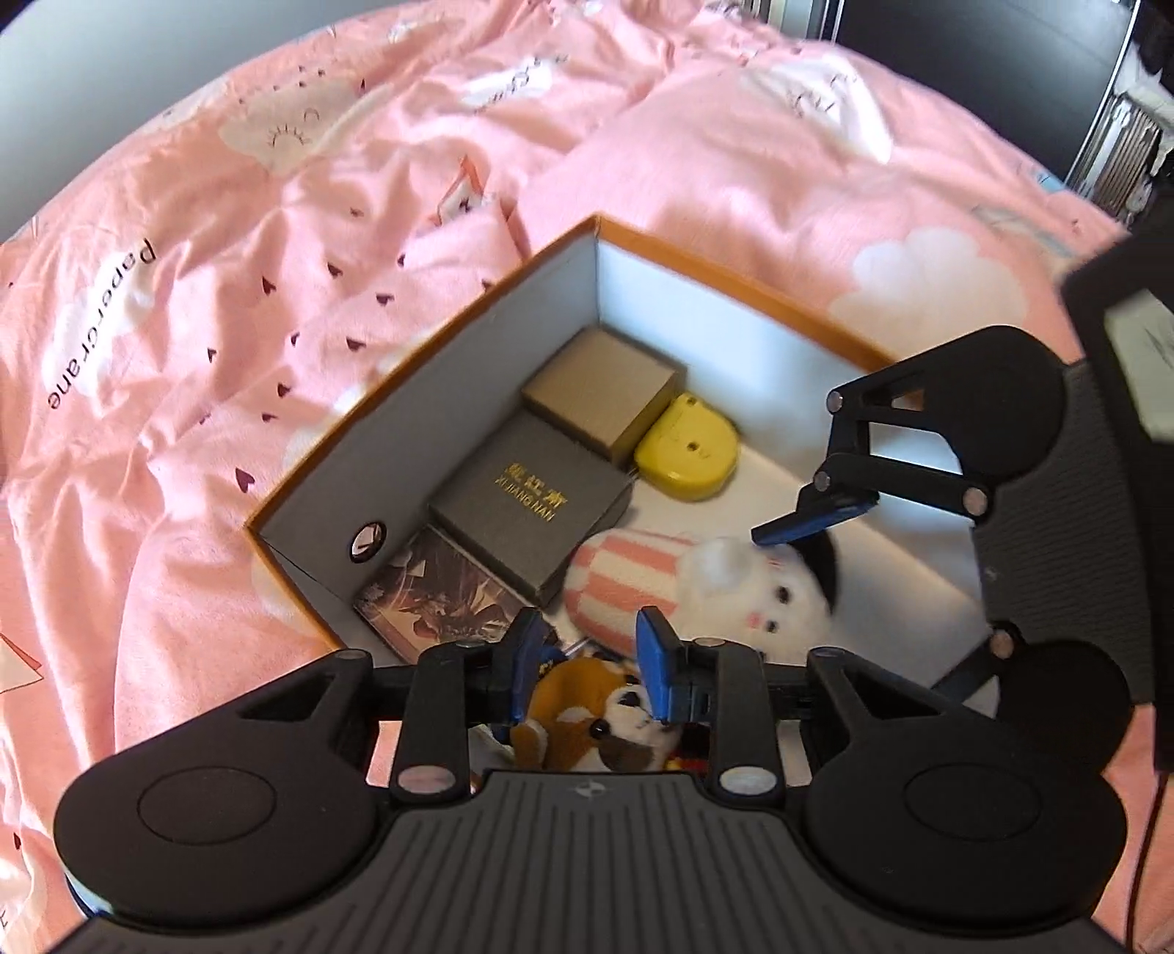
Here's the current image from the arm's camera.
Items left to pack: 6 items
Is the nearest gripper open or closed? It's open.
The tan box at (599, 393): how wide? 0.064 m.
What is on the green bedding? The bedding is pink, and an open box is on it.
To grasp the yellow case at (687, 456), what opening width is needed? 0.051 m.
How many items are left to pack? There are 6 items left to pack.
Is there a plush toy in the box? Yes, there is.
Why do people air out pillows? Airing out pillows helps remove moisture and stale smells.
